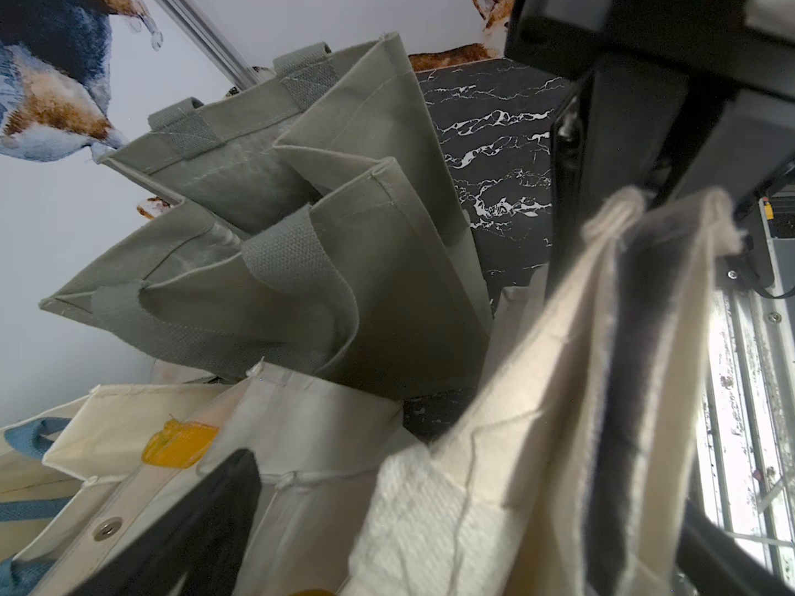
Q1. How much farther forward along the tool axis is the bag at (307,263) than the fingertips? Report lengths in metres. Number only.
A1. 0.114

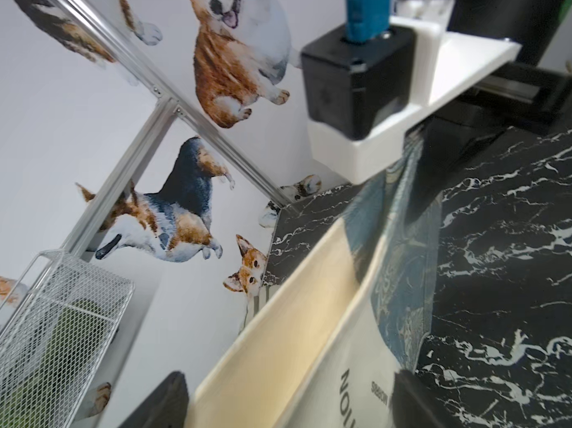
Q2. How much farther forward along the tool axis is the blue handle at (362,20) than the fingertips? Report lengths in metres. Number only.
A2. 0.043

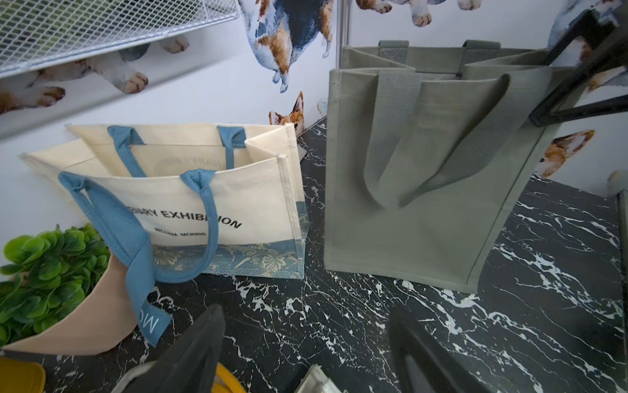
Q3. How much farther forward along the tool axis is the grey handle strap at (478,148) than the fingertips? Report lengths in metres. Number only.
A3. 0.165

